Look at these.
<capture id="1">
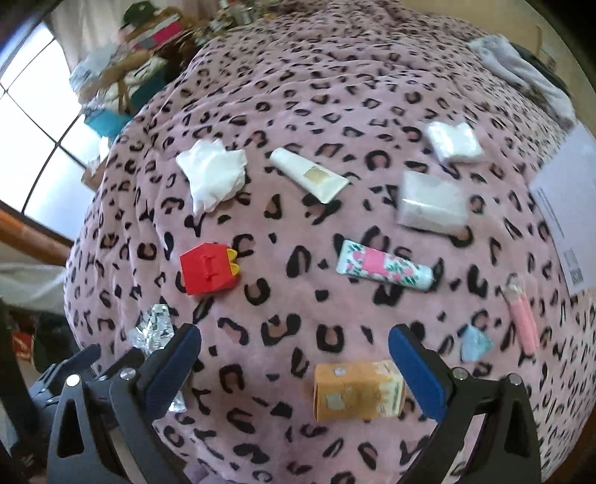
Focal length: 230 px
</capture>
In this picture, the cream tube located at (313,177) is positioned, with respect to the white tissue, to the right.
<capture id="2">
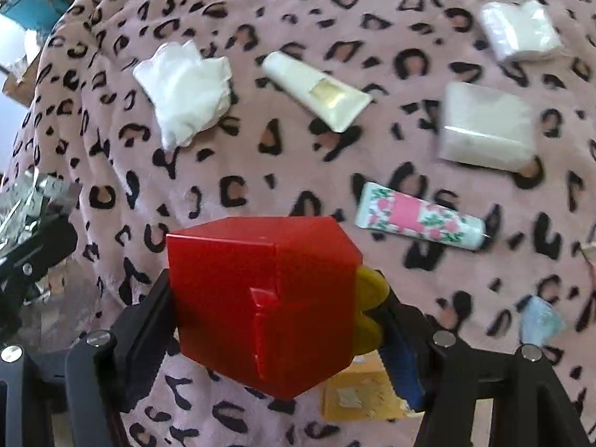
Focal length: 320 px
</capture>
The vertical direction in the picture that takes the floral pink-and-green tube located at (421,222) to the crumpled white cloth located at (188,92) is up.
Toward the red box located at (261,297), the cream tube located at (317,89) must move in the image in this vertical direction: down.
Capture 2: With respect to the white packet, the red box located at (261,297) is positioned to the left in the frame.
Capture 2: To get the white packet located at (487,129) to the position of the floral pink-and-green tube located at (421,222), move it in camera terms 4.9 cm left, 7.0 cm down and 2.5 cm forward.
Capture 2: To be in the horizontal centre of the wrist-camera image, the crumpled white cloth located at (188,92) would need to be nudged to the right.
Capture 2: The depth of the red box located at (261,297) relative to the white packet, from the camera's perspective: closer.
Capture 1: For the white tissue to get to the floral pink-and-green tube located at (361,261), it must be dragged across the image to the right.
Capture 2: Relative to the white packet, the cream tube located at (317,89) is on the left in the image.
